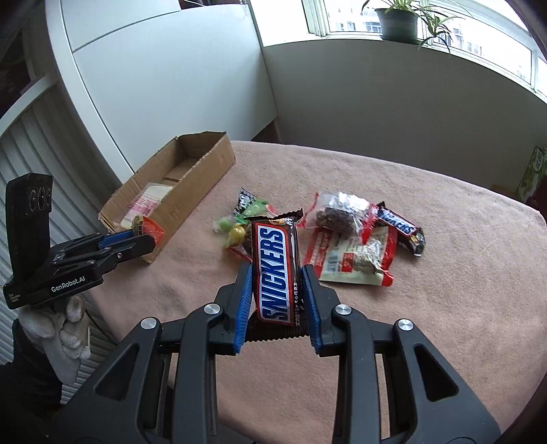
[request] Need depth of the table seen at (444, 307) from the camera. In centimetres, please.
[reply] 14.9
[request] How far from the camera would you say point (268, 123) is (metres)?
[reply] 0.802
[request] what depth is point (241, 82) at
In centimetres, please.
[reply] 60.3
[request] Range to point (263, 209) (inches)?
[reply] 11.0
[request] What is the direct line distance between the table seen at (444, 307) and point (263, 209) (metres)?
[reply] 0.255
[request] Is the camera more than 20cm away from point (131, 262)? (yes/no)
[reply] Yes
